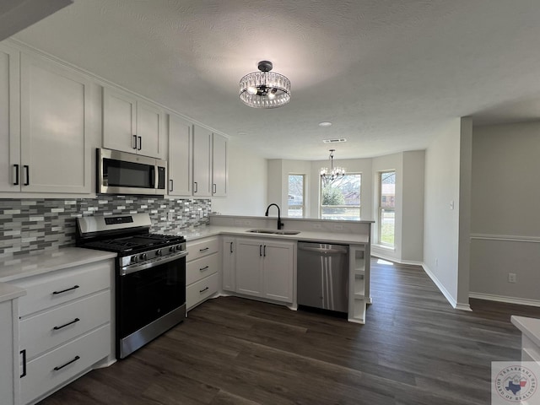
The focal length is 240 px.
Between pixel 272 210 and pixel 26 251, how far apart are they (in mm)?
5481

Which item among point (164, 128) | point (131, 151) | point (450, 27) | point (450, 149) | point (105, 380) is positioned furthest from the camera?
point (450, 149)

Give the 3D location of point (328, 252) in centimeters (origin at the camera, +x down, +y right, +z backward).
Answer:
(59, 69, -284)

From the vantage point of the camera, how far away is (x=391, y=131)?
3.91m

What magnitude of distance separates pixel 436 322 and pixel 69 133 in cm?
415

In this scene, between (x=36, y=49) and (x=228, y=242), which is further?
(x=228, y=242)

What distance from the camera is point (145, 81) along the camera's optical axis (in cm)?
229

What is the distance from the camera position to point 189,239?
111 inches

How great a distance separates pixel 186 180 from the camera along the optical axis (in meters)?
3.28

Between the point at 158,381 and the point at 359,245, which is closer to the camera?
the point at 158,381

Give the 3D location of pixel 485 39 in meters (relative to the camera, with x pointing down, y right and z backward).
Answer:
(-1.10, 1.46, -1.64)

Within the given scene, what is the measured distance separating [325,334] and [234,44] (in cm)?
273

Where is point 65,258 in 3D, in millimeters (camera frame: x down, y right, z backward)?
(421, -1534, -1814)

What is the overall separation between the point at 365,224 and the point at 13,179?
138 inches

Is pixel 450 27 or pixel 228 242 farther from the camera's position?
pixel 228 242

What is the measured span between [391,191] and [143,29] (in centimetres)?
592

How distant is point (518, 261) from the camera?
11.0 ft

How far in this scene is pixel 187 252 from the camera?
2.80 meters

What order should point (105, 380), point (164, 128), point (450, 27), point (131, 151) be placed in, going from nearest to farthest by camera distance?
point (450, 27) → point (105, 380) → point (131, 151) → point (164, 128)

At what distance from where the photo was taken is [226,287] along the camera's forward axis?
3.44 metres

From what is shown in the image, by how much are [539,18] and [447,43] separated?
0.45 metres

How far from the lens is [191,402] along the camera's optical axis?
167 centimetres

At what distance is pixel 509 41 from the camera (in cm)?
167
